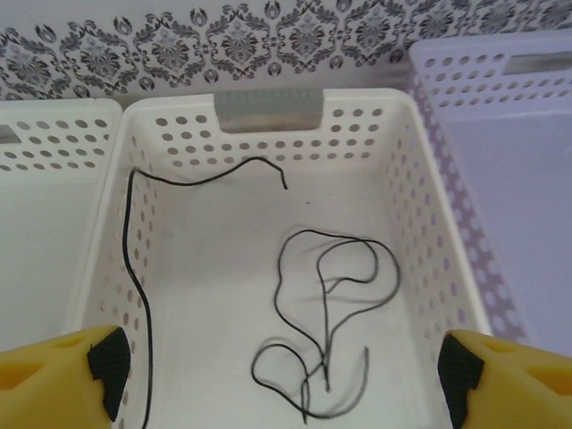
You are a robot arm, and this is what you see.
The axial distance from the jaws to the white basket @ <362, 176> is 23 centimeters.
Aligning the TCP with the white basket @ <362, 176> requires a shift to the right.
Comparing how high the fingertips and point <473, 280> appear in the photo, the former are lower.
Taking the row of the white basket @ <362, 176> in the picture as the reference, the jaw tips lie below it.
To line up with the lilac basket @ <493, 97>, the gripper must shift right.
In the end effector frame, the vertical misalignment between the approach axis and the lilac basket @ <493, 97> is 3 centimeters up.
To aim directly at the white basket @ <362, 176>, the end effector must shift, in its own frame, down.
